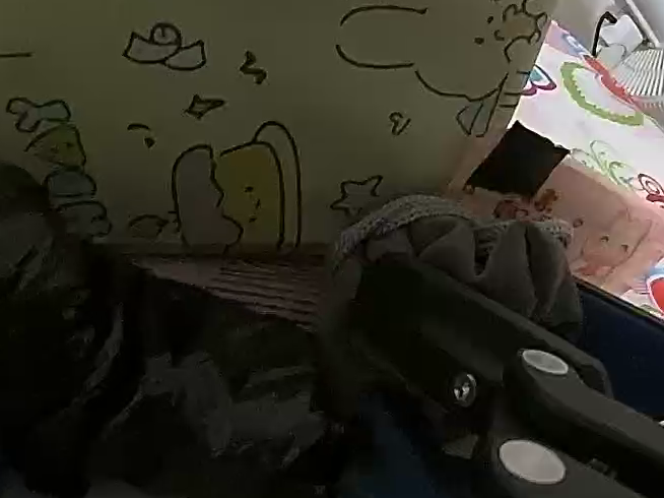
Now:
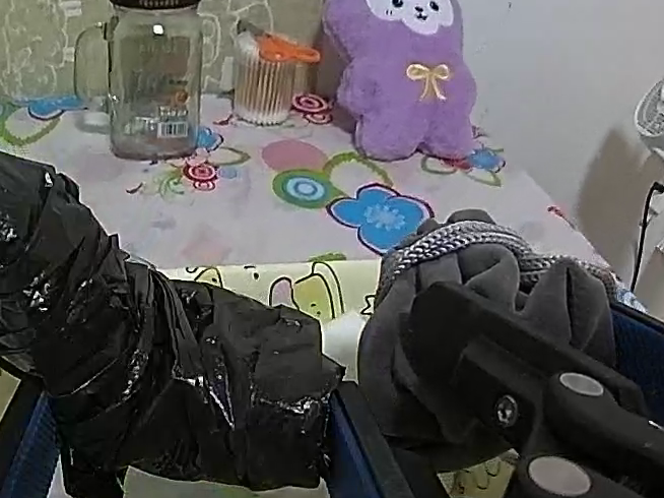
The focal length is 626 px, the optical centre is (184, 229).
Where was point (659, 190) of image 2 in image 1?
[610, 21]
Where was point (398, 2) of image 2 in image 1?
out of view
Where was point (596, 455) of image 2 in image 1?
on the gripper
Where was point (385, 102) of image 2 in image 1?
out of view
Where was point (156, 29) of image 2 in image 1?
out of view
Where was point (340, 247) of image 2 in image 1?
out of view
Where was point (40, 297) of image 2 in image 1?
moved
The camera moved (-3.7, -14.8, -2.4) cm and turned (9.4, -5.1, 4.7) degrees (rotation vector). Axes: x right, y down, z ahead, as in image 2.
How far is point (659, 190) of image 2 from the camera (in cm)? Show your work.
In image 1: (610, 21)
Lens distortion: too large to triangulate
Depth ≈ 60.2 cm
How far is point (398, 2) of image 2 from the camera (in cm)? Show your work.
In image 1: out of view, so can't triangulate
Depth ≈ 51.0 cm
